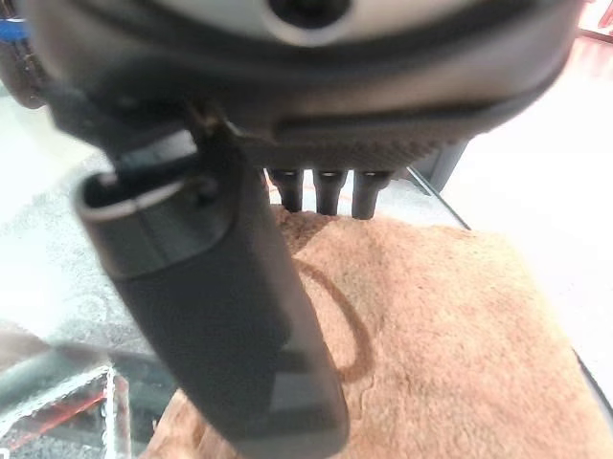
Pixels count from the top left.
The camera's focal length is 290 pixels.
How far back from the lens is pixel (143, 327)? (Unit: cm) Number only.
6.1
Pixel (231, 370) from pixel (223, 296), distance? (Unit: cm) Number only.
2.1
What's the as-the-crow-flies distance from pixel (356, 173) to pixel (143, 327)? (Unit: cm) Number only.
9.0
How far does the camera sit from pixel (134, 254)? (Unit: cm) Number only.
5.4
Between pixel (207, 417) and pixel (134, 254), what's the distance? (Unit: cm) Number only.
4.8
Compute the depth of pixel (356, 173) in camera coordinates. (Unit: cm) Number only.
11.6
